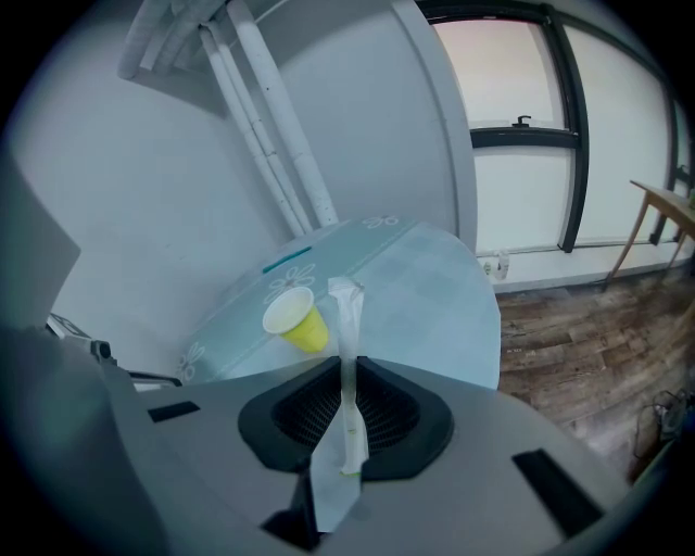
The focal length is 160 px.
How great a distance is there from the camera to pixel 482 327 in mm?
160

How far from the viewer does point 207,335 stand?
36.8 centimetres

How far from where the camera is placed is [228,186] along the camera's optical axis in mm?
714

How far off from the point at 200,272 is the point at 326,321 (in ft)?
2.371

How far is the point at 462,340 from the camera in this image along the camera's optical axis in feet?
0.527

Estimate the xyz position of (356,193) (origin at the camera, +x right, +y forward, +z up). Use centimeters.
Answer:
(4.2, 74.8, 41.1)

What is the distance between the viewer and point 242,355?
265mm

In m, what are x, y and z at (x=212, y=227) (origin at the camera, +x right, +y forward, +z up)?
(-0.662, 0.650, 0.247)

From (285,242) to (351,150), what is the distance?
68.1 centimetres

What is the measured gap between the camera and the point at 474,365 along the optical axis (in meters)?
0.135

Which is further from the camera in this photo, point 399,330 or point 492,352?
point 399,330

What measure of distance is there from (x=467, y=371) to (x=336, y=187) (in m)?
0.835

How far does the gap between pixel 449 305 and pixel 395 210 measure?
26.74 inches

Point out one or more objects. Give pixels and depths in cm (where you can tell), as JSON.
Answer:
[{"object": "large window", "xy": [565, 131]}, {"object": "white paper-wrapped straw", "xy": [351, 320], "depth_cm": 10.5}]

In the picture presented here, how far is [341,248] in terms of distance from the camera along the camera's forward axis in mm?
459

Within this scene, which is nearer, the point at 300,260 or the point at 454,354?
the point at 454,354

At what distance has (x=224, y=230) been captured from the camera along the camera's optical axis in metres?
0.708

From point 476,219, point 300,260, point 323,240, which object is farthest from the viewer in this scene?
point 476,219
